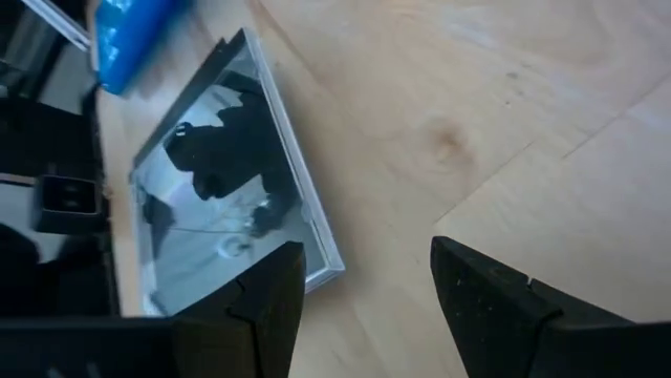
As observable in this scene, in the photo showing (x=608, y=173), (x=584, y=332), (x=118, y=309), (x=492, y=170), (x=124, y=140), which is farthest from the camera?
(x=124, y=140)

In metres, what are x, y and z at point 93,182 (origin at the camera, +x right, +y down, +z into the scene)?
(-0.232, -0.009, 0.322)

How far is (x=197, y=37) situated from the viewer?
285 mm

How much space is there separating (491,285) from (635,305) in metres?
0.052

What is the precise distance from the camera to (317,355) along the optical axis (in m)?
0.150

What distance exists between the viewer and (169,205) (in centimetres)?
20.0

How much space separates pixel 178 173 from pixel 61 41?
579mm

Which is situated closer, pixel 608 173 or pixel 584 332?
pixel 584 332

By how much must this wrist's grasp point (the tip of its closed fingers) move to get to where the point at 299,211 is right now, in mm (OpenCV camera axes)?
(-26, -10, 29)

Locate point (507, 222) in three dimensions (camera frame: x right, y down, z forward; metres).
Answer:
(0.057, 0.010, 0.116)

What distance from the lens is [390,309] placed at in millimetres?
134

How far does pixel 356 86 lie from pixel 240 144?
0.210 ft

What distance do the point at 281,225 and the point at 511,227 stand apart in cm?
8.7

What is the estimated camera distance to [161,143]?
0.719ft

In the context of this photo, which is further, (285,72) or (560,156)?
(285,72)

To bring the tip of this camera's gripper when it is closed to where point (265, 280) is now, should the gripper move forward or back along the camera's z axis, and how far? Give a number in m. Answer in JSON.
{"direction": "back", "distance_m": 0.035}

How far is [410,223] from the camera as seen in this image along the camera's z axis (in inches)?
5.38

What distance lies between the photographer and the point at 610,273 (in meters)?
0.097

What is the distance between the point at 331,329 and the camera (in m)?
0.148

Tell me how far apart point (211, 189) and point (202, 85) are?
0.222 feet

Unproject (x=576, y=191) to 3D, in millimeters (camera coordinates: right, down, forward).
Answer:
(74, 0, 106)

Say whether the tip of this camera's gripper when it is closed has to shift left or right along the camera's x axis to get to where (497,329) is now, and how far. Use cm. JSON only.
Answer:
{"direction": "right", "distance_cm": 2.3}

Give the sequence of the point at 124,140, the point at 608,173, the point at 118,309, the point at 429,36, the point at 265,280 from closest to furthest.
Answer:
the point at 265,280
the point at 608,173
the point at 429,36
the point at 118,309
the point at 124,140

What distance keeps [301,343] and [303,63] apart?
0.486 ft

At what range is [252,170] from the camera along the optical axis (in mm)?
162

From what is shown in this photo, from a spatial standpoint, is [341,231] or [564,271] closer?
[564,271]

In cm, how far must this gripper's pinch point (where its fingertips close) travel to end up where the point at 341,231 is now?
4.8
